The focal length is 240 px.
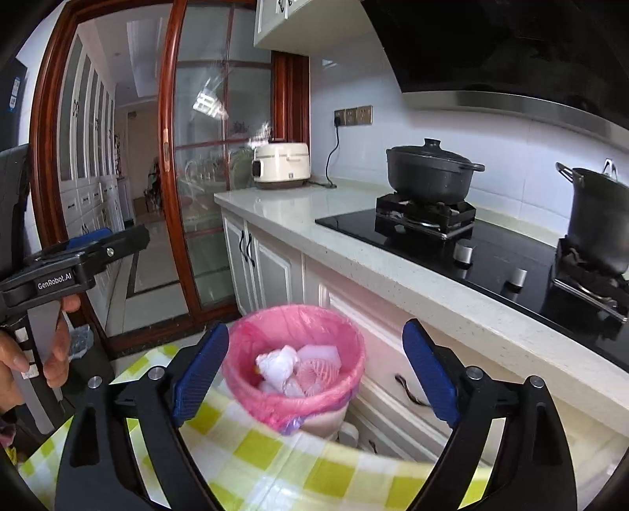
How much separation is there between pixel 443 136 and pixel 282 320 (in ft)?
2.670

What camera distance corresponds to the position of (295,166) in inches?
42.38

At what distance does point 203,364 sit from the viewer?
0.089 m

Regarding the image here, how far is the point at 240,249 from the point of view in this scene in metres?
1.001

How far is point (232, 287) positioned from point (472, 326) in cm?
151.1

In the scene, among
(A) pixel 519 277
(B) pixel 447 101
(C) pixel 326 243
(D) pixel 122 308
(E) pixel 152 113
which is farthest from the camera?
(E) pixel 152 113

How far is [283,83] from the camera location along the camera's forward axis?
1.173 metres

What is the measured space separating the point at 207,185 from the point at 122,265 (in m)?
1.997

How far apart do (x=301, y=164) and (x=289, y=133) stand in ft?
1.328

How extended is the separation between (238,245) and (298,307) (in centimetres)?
62.0

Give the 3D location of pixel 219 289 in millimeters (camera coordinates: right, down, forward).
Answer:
(-628, 193, 1483)

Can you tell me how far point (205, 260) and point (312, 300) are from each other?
39.78 inches

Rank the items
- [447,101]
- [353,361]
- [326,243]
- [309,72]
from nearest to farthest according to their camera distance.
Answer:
[353,361] < [326,243] < [447,101] < [309,72]

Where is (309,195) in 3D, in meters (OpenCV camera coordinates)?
(-0.026, -0.258, 0.947)

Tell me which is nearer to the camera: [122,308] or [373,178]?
[373,178]

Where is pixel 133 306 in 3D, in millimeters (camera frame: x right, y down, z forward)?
(-1471, 377, 1515)

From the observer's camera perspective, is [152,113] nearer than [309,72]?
No

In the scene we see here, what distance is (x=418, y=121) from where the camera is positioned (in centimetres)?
77.0

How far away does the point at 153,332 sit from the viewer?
1.281 metres

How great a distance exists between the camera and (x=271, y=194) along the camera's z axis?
0.988m

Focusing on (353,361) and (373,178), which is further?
(373,178)

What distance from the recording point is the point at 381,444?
19.47 inches

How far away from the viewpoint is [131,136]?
3.338m
